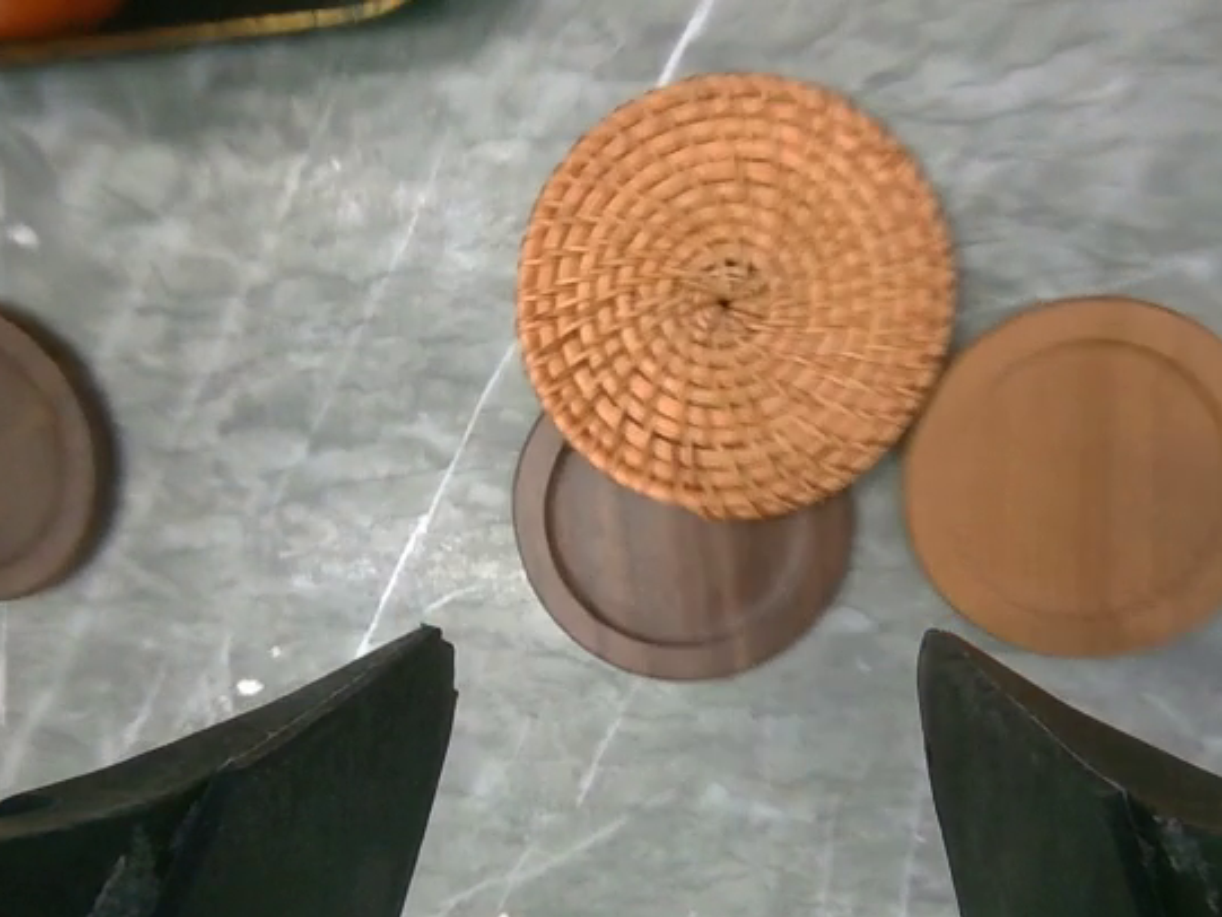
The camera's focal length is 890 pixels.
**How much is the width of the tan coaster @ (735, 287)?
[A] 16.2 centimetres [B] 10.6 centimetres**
B

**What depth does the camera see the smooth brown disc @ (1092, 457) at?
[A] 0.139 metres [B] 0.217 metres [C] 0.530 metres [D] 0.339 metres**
B

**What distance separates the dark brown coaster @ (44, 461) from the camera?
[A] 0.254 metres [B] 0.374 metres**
A

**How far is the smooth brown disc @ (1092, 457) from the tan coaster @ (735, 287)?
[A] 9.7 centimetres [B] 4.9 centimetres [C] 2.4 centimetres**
A

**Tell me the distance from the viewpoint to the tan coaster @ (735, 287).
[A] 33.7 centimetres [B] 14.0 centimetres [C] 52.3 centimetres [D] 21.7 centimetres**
D

